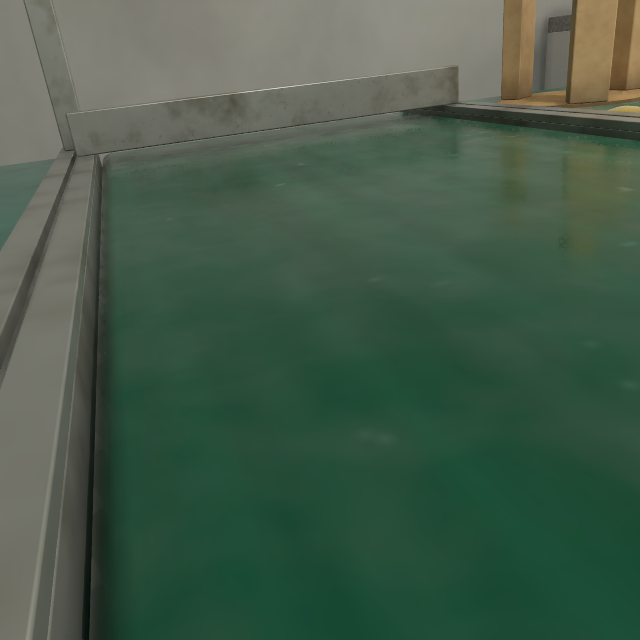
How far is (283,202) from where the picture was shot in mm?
407

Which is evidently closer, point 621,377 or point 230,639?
point 230,639

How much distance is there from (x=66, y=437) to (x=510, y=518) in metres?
0.113

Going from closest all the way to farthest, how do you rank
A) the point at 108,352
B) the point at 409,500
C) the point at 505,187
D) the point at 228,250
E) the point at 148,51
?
the point at 409,500 → the point at 108,352 → the point at 228,250 → the point at 505,187 → the point at 148,51

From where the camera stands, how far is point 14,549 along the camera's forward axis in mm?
111

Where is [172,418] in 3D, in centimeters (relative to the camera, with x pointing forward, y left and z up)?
(17.0, 4.3, -2.9)

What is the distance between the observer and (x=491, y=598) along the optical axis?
4.13 inches

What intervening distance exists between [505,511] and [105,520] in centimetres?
9.1

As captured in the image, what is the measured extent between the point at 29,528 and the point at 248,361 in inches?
3.62

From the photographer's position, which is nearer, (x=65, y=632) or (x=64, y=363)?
(x=65, y=632)

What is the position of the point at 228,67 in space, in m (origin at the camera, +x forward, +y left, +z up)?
(1.450, 0.228, 0.628)

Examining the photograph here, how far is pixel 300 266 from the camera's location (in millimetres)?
280

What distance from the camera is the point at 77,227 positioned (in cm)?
34.8

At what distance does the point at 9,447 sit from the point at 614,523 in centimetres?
13.8

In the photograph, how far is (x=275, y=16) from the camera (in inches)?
56.76

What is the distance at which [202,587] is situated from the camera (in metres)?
0.114

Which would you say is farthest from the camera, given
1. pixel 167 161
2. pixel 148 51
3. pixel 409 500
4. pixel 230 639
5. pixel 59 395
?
pixel 148 51

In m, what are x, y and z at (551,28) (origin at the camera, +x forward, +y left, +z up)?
(1.670, -0.663, 0.835)

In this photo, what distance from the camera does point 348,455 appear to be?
14.6cm

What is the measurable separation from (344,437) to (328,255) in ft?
0.499

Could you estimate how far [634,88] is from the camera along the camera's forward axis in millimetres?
801

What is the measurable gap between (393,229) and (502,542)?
0.226 meters

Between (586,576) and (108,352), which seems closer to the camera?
(586,576)
